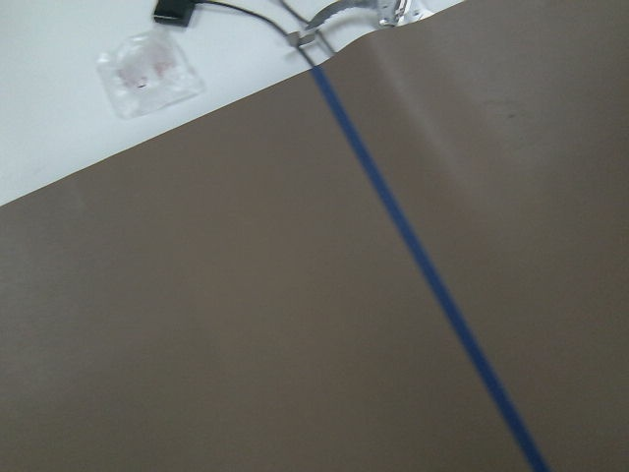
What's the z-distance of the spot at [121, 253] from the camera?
approx. 36.7 centimeters
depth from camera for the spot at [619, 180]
approx. 33.6 centimeters
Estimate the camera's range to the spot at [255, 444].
approx. 31.5 centimeters
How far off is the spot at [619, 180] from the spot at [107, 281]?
approx. 39.9 centimeters
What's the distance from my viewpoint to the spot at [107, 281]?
approx. 36.2 centimeters
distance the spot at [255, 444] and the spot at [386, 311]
approx. 13.0 centimeters
